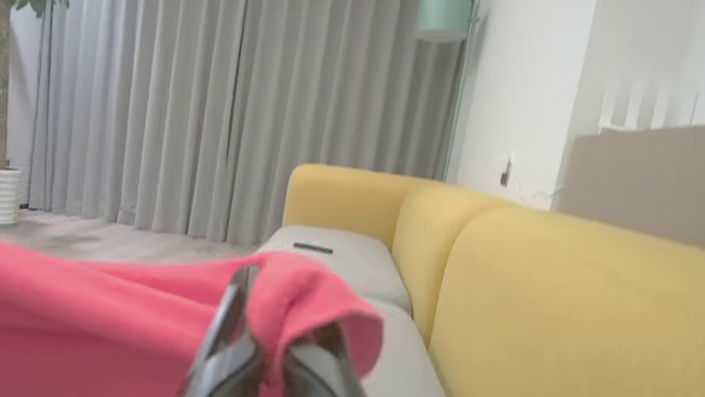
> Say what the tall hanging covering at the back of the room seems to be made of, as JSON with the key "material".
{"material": "fabric"}
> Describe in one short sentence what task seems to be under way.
A piece of cloth is being picked up or moved beside a sofa.
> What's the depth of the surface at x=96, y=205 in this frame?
3.55 m
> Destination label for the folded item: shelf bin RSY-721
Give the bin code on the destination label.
RSY-721
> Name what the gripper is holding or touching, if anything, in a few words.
a pinkish-red cloth
